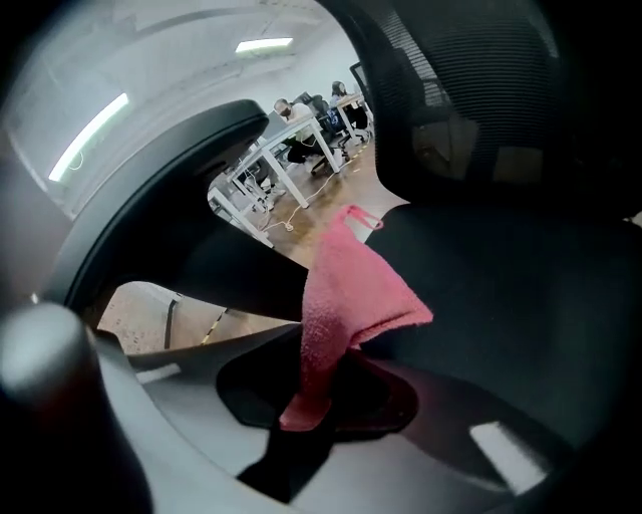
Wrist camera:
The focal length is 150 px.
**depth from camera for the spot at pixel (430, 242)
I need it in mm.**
around 142 millimetres

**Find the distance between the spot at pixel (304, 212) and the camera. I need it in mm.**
around 1511 millimetres

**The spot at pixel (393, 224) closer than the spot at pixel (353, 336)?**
no

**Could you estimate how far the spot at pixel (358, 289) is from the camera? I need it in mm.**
around 88 millimetres

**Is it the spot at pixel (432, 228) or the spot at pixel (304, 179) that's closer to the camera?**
the spot at pixel (432, 228)

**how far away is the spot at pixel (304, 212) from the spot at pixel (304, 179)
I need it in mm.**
around 1005 millimetres

